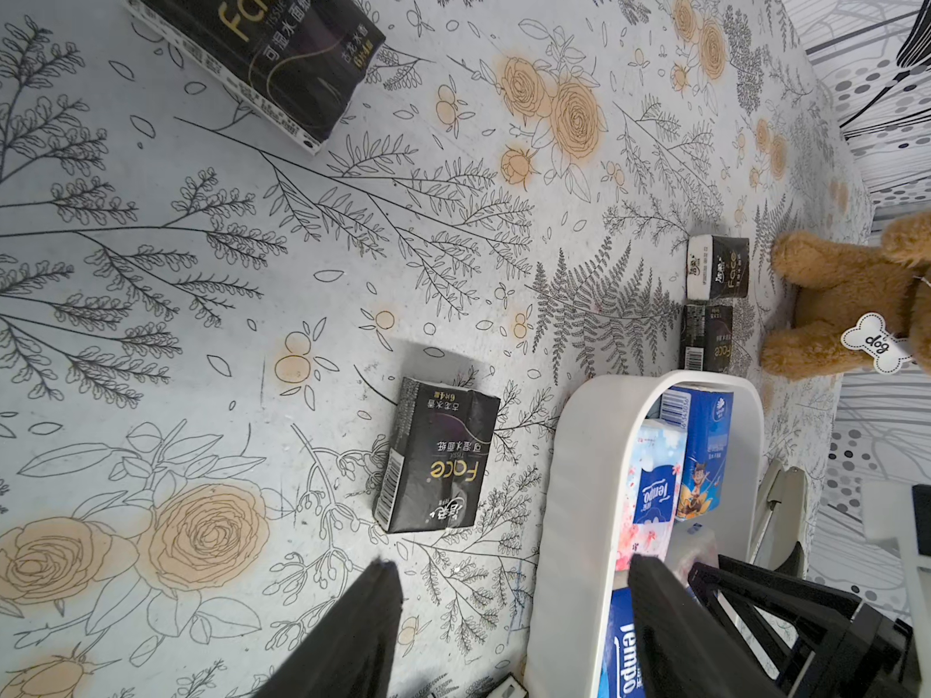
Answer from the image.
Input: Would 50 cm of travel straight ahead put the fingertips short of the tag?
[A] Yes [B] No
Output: B
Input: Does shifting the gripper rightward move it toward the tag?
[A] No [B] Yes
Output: B
